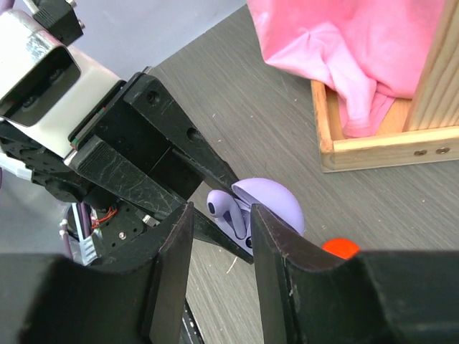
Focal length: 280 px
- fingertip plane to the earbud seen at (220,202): 0.7 cm.
